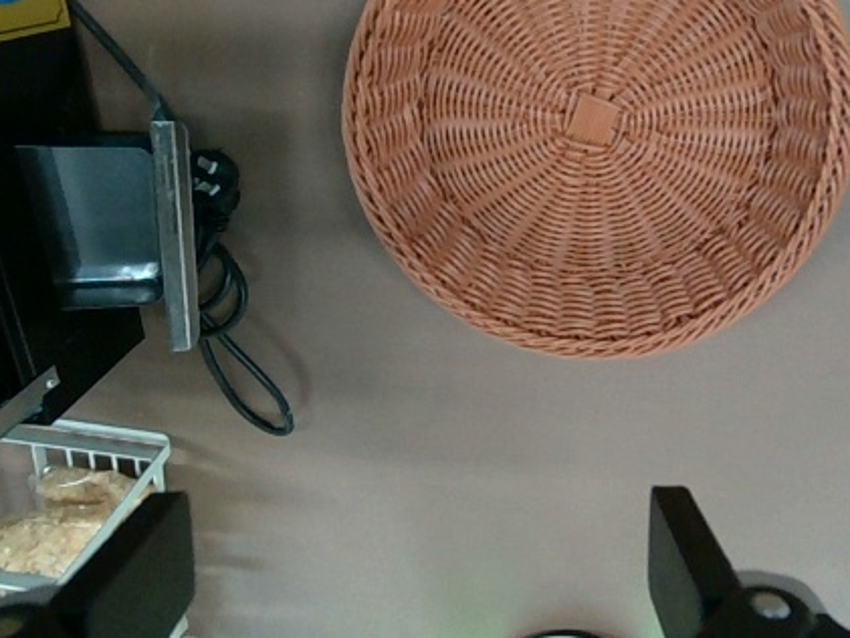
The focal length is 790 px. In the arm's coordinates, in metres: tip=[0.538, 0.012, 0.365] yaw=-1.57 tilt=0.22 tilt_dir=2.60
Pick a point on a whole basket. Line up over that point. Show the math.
Whole basket: pixel (598, 120)
Spot straight below the gripper: (567, 124)
Offset right in the picture ≈ 0.019 m
Offset up in the picture ≈ 0.003 m
Picture right, in the arm's axes = (cos(yaw), sin(yaw)) = (cos(-1.57), sin(-1.57)) = (0.001, -1.000)
Picture up, in the arm's axes = (-sin(yaw), cos(yaw)) = (1.000, 0.001)
Move = offset right · picture right + offset up · picture up = 0.019 · (0.001, -1.000) + 0.003 · (1.000, 0.001) = (0.003, -0.019) m
Goal = tip + move = (0.538, 0.012) + (0.003, -0.019) = (0.541, -0.007) m
Length of the move = √(0.003² + (-0.019)²) = 0.019 m
Lined up before the move (within 0.02 m)? 0.019 < 0.02, so yes
